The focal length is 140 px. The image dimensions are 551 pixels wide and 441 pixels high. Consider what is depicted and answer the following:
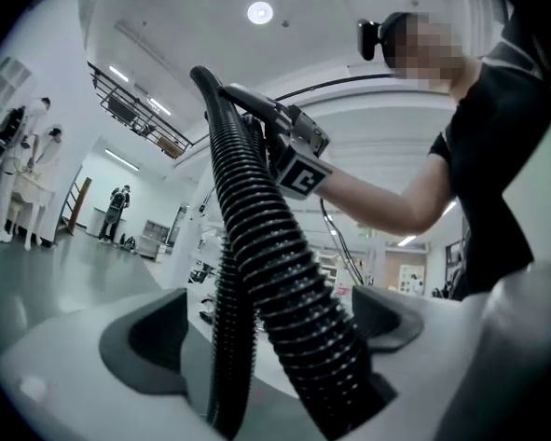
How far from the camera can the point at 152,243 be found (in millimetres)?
3970

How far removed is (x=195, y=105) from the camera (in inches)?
181.33

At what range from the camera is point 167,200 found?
14.946 ft

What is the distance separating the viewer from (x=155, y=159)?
317.0 centimetres

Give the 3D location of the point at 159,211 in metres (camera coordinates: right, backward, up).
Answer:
(-4.260, -4.303, 0.338)

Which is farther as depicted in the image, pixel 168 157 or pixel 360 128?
pixel 168 157

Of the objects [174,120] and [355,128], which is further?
[174,120]

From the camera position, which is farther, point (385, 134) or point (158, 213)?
point (158, 213)

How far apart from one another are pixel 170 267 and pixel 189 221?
717mm

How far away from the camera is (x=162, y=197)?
4390mm

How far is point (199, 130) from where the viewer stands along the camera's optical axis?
505.0 cm

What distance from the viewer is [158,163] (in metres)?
3.29

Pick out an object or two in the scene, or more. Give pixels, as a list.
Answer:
- hose (268,260)

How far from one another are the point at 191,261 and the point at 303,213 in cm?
169.6

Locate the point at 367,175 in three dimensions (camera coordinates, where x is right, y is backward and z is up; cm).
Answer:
(168.5, -224.3, 81.4)

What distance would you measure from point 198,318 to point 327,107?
311.6cm

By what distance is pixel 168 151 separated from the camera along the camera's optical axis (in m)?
3.63

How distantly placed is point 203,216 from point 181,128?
7.53 meters
